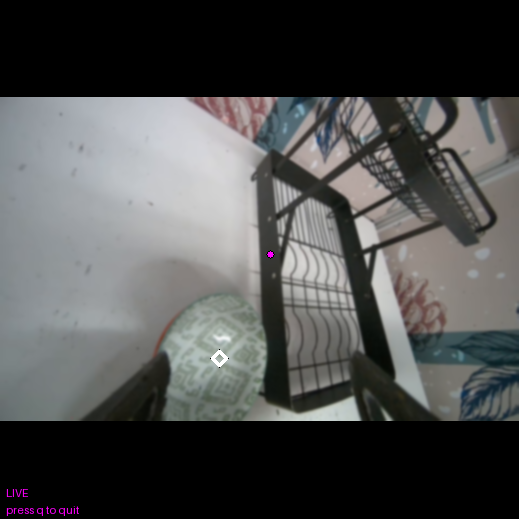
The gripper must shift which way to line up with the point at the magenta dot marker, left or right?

right

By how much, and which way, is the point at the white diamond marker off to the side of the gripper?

left by 0.046 m

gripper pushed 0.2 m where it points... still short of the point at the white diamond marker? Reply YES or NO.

NO

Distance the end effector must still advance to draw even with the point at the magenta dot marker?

0.199 m

